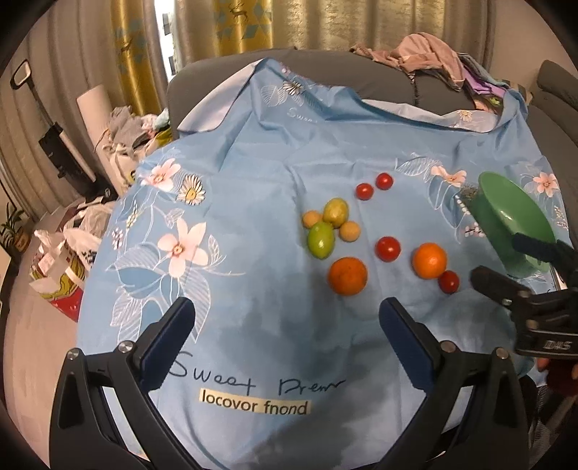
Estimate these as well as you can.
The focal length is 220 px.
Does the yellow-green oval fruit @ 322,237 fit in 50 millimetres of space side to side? Yes
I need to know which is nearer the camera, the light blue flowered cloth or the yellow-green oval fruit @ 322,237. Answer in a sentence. The light blue flowered cloth is closest.
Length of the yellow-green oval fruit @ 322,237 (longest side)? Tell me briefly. Maybe 45 millimetres.
